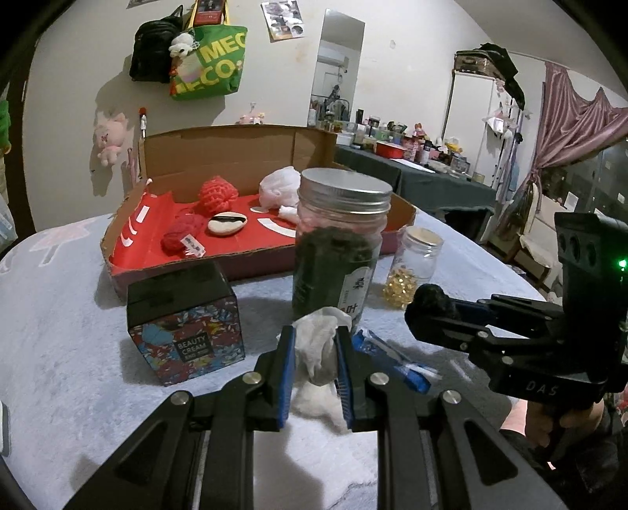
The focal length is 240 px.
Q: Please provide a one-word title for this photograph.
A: Gripping
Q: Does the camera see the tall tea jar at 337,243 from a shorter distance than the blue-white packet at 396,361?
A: yes
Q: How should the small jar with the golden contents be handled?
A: Gently, keeping it upright
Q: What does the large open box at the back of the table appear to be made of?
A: Cardboard
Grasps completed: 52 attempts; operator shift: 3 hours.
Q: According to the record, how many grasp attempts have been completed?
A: A total of 52 grasp attempts have been completed.
